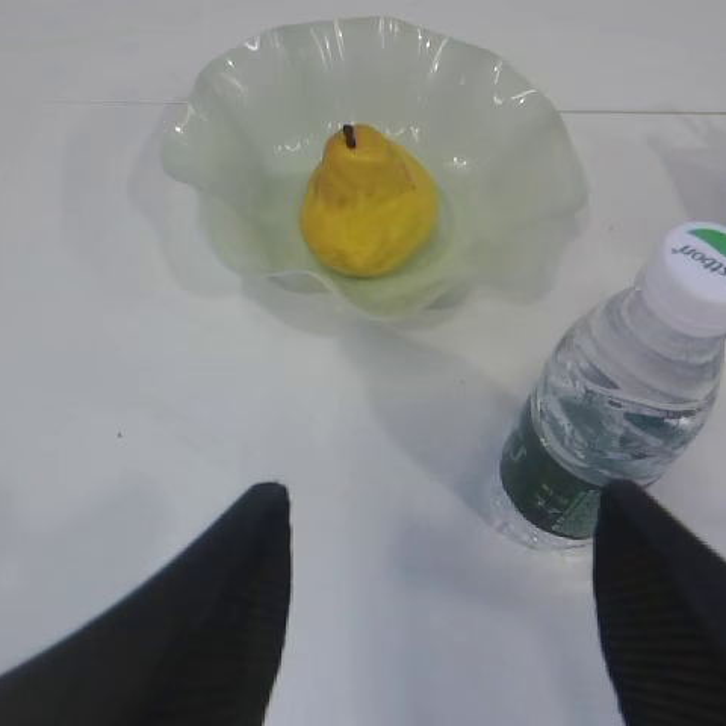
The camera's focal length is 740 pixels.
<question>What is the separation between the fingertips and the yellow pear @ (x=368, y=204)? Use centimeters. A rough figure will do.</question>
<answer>That's about 26 cm.</answer>
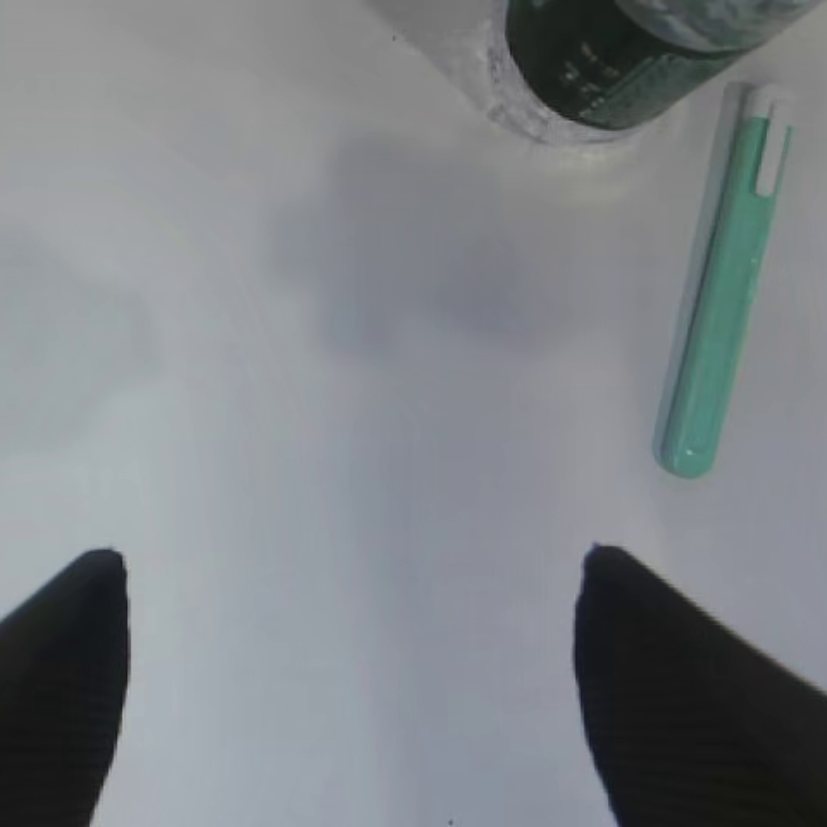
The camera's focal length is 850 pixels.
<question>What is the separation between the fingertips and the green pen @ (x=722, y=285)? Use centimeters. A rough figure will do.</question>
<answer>That's about 20 cm.</answer>
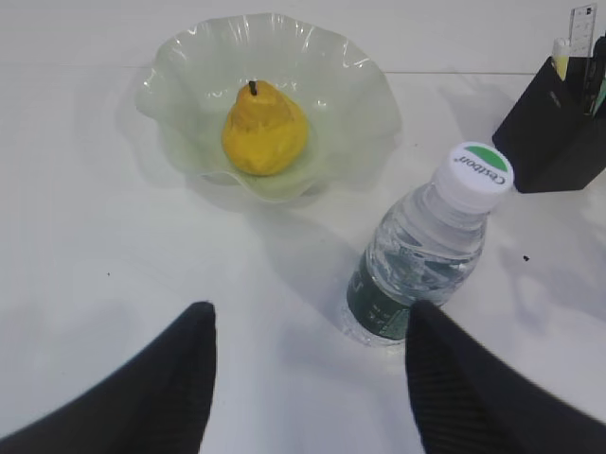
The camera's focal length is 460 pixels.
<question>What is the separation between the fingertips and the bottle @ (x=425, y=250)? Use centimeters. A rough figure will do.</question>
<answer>That's about 14 cm.</answer>
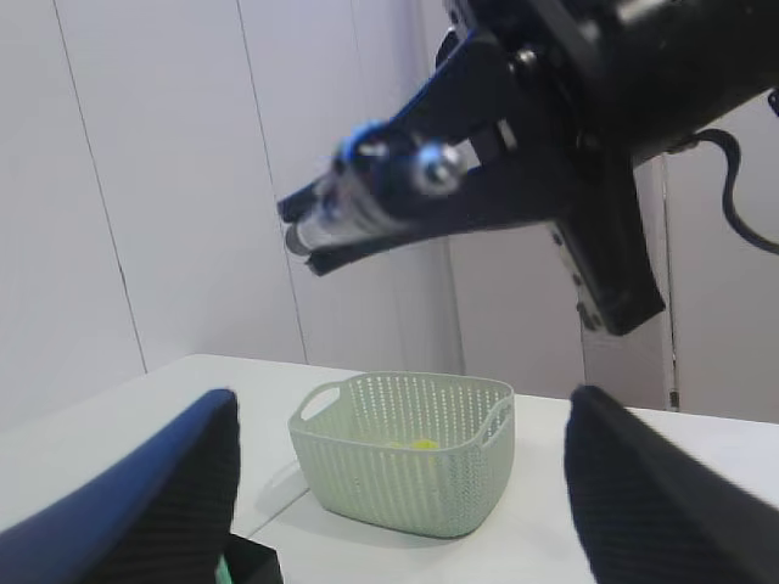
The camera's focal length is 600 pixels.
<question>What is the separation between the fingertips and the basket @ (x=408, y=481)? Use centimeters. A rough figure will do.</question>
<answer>That's about 42 cm.</answer>
